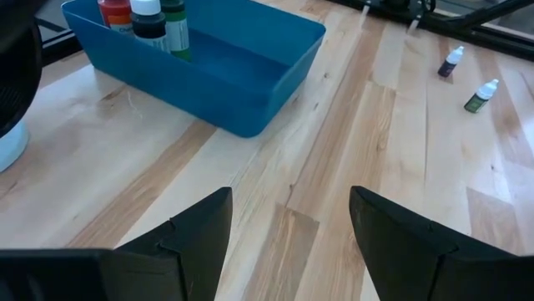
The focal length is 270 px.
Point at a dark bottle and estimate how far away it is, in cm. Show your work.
Location: (147, 15)
Endpoints: (133, 28), (164, 24)
Apparent size = √((164 − 133)² + (28 − 24)²) = 31 px
Physical size ≈ 3.1 cm
Depth = focal length × physical size / apparent size = 270 × 3.1 / 31 = 27.0 cm
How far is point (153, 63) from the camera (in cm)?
26.7
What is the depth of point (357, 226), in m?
0.097
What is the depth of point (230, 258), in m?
0.199
